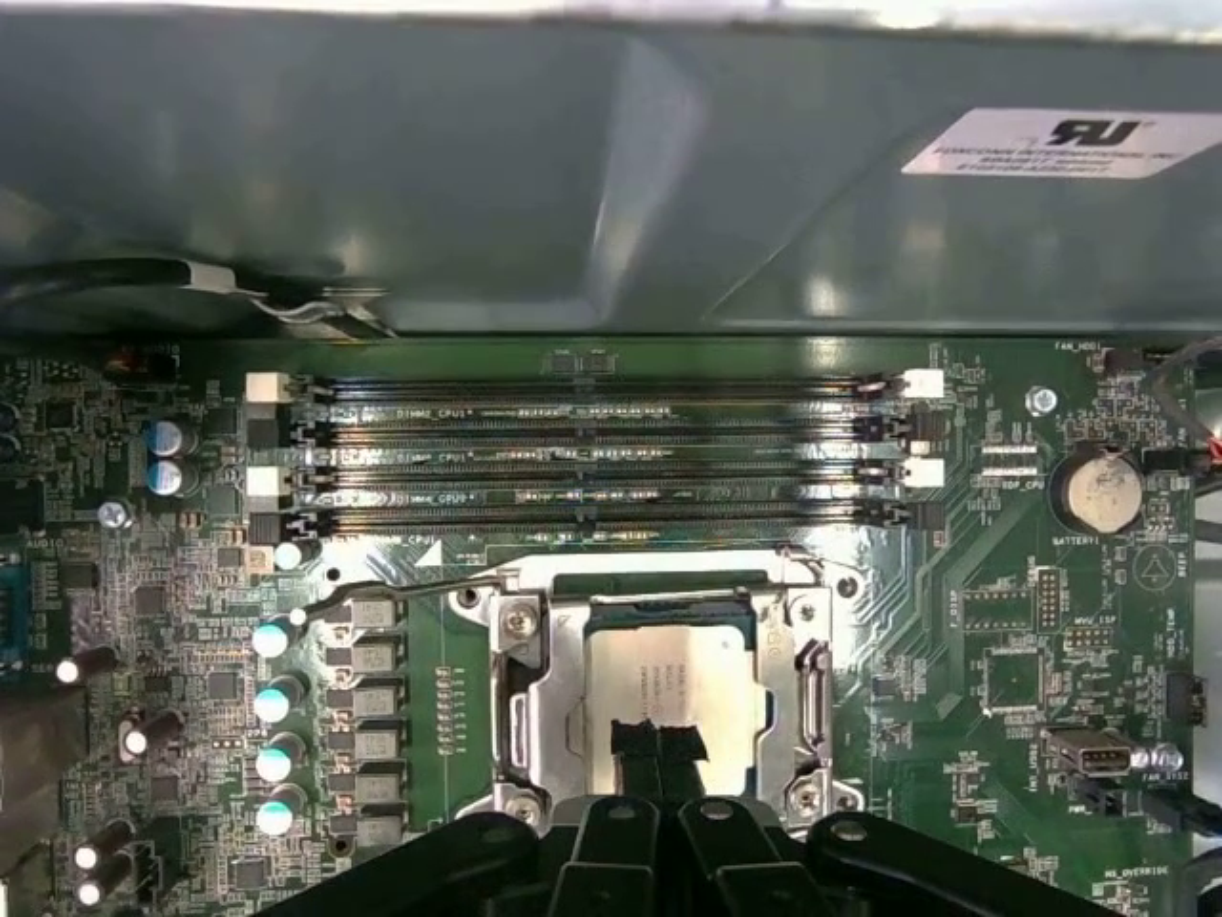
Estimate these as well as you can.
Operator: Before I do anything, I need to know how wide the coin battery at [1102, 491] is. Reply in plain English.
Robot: To grasp the coin battery at [1102, 491], the gripper must open about 2.3 centimetres.
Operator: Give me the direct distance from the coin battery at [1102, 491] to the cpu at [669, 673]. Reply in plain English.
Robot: A string stretched from the coin battery at [1102, 491] to the cpu at [669, 673] would measure 12.1 centimetres.
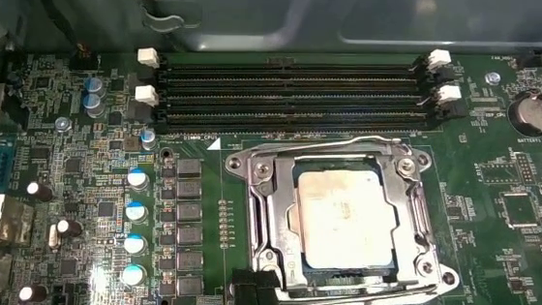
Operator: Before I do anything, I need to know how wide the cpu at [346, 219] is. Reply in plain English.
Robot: To grasp the cpu at [346, 219], the gripper must open about 5.0 centimetres.
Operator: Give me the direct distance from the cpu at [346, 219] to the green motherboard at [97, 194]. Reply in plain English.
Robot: A string stretched from the cpu at [346, 219] to the green motherboard at [97, 194] would measure 11.4 centimetres.
